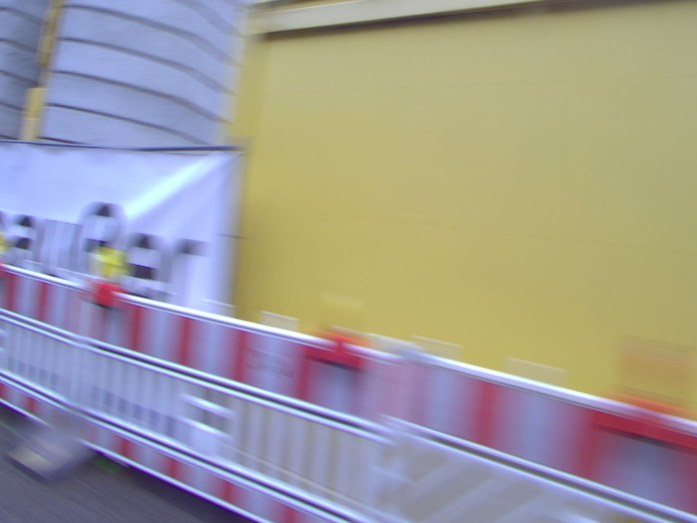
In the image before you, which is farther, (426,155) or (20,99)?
(20,99)

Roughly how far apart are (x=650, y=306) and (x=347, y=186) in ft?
5.17

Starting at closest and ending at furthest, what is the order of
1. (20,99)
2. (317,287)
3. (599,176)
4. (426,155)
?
1. (599,176)
2. (426,155)
3. (317,287)
4. (20,99)

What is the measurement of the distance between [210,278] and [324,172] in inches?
34.2

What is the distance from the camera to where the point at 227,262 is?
3.28 meters

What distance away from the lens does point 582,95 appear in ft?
7.50

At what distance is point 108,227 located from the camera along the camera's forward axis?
3531mm

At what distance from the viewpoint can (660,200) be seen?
2.12m

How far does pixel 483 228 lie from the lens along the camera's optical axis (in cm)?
251

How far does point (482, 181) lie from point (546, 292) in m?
0.57

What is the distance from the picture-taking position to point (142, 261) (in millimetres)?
3390

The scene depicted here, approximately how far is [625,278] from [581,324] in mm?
257

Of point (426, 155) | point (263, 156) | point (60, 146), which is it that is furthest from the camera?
point (60, 146)

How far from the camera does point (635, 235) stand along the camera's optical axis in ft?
7.08

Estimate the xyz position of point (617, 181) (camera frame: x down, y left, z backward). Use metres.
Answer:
(-0.32, -1.12, -2.20)

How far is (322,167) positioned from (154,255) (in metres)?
1.12

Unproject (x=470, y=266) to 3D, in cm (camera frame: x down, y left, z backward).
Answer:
(2, -57, -253)

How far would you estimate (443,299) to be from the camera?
8.49ft

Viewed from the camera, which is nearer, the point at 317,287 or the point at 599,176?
the point at 599,176

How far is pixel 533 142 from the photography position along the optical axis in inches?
94.3

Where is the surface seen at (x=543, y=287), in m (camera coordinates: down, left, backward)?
(0.11, -0.85, -2.33)

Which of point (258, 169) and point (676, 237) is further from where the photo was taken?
point (258, 169)

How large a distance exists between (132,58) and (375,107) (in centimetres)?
292
